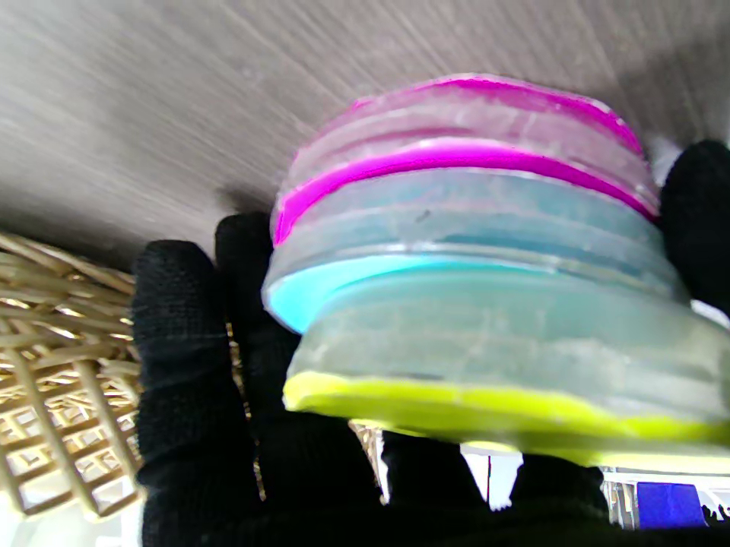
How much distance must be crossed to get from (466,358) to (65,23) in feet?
0.27

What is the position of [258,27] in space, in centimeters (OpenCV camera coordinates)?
(-1.7, -3.9, 6.7)

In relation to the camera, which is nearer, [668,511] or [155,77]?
[155,77]

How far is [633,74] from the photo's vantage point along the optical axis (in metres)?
0.06

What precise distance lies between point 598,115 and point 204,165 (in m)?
0.08

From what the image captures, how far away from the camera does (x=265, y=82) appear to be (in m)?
0.08

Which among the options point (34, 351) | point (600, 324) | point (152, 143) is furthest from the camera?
point (34, 351)

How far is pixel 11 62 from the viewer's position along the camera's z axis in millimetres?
81

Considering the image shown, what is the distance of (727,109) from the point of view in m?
0.07

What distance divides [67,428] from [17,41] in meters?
0.10

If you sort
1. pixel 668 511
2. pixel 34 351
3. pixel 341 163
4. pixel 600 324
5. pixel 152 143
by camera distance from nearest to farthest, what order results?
pixel 600 324 < pixel 341 163 < pixel 152 143 < pixel 34 351 < pixel 668 511

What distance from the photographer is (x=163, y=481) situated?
87 mm

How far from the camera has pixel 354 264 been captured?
0.07m

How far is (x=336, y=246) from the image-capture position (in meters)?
0.07

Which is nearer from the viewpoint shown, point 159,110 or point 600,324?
point 600,324

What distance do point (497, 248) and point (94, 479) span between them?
0.448ft

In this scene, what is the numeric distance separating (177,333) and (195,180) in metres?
0.04

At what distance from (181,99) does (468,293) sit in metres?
0.07

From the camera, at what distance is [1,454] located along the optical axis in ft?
0.36

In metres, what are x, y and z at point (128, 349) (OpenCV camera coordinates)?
(-0.077, 0.025, 0.144)

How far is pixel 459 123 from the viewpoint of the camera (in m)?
0.06

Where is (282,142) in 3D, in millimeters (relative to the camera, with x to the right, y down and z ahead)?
(-17, -28, 90)

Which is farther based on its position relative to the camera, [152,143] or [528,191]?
[152,143]
